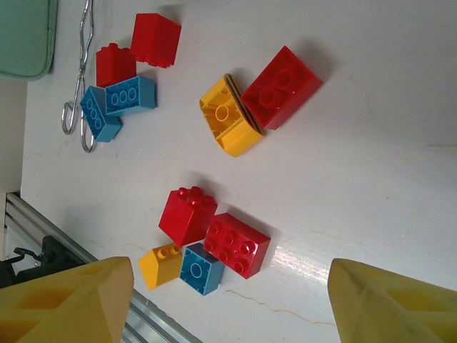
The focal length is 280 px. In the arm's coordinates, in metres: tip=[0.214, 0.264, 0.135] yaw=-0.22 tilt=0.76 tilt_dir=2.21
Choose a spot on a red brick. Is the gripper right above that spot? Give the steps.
Red brick: at (282, 86)
Going straight down, the gripper lands at: (334, 220)
Gap right in the picture ≈ -0.030 m
Gap up in the picture ≈ 0.092 m
Picture right, in the arm's axes = (cos(yaw), sin(yaw)) = (cos(-0.22), sin(-0.22)) = (0.976, -0.218)
Picture up, in the arm's axes = (-sin(yaw), cos(yaw)) = (0.218, 0.976)
Move = gap right * picture right + gap up * picture up = -0.030 * (0.976, -0.218) + 0.092 * (0.218, 0.976) = (-0.009, 0.096) m
Target = tip + move = (0.214, 0.264) + (-0.009, 0.096) = (0.205, 0.360) m
Length of the move = sqrt((-0.009)^2 + 0.096^2) = 0.096 m
Lined up (within 0.02 m)? 0.096 >= 0.02, so no
